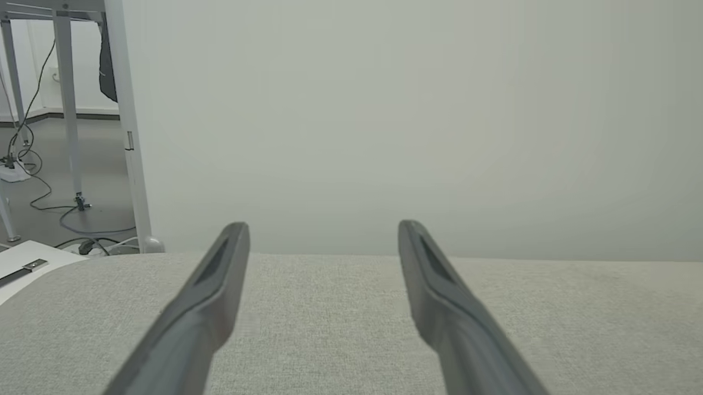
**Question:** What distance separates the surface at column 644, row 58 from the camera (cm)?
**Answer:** 59.2 centimeters.

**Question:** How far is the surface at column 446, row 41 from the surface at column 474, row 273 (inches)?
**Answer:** 13.3 inches.

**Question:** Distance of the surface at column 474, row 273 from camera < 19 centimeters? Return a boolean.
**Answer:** False

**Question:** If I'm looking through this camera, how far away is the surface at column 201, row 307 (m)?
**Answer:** 0.076 meters.

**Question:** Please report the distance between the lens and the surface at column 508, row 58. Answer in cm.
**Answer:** 58.1 centimeters.

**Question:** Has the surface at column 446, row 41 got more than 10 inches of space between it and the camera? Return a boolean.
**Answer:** True

